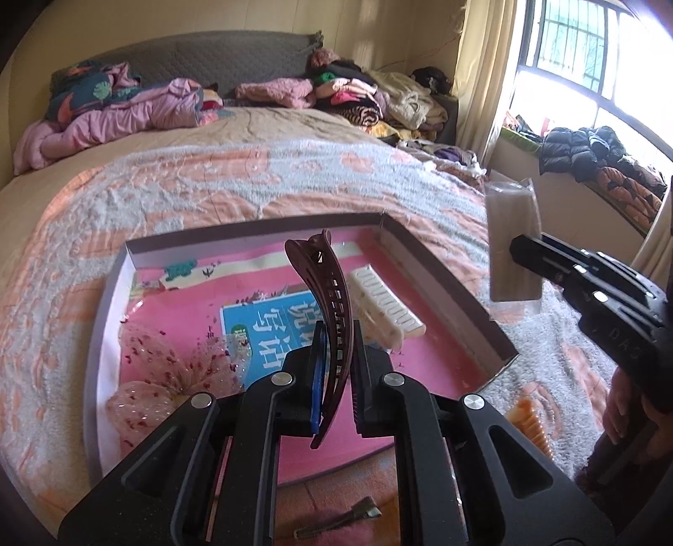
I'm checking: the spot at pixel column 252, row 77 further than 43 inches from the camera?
Yes.

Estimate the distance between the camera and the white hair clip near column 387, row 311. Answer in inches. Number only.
7.1

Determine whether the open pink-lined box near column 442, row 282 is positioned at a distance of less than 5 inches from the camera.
No.

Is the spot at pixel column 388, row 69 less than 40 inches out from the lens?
No.

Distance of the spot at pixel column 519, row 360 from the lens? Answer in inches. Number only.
7.8

